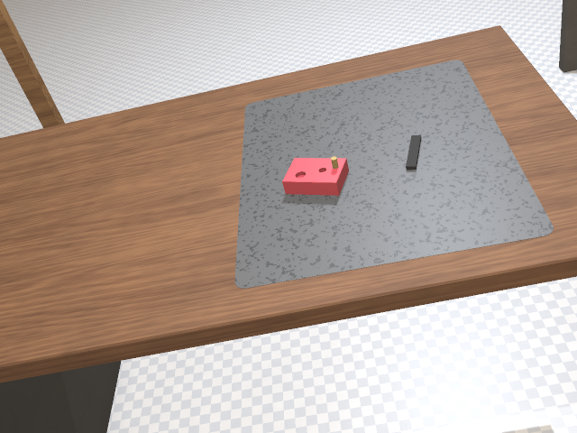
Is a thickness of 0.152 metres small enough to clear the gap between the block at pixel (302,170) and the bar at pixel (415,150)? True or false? false
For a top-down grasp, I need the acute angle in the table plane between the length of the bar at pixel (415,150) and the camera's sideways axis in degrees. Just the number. 76
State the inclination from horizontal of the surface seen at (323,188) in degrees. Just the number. 90
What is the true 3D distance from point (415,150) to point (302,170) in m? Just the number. 0.155
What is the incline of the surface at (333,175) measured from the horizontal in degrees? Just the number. 1
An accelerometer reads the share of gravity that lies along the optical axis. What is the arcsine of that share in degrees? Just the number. 38
